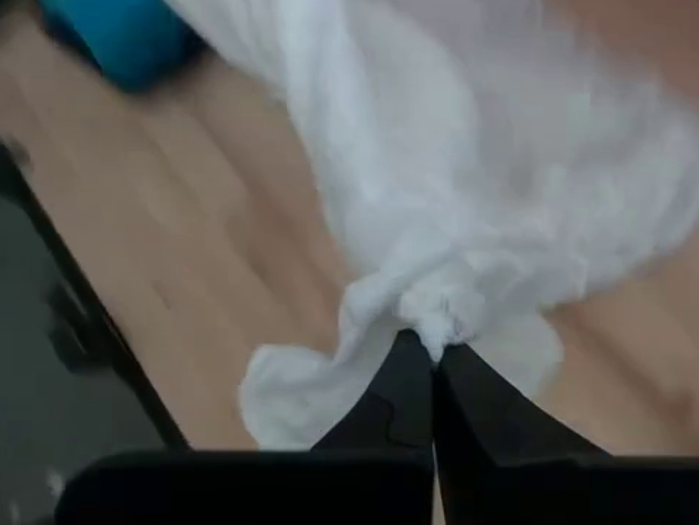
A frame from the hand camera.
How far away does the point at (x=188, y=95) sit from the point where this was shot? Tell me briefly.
The camera is 50.3cm from the point at (x=188, y=95).
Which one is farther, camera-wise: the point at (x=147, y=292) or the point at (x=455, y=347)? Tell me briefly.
the point at (x=147, y=292)
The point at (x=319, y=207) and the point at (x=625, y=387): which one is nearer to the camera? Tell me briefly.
The point at (x=625, y=387), I think.
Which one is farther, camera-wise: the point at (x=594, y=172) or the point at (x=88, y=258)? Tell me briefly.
My answer is the point at (x=88, y=258).
